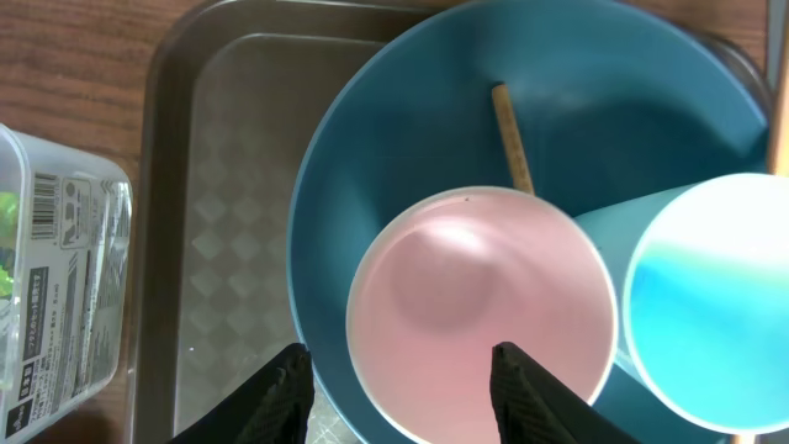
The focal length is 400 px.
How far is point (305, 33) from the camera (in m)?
0.196
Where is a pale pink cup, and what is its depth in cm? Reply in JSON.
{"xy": [483, 275], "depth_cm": 18.2}
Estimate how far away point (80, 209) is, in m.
0.156
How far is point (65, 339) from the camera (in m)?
0.152
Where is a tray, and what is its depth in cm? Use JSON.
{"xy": [259, 59], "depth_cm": 19.5}
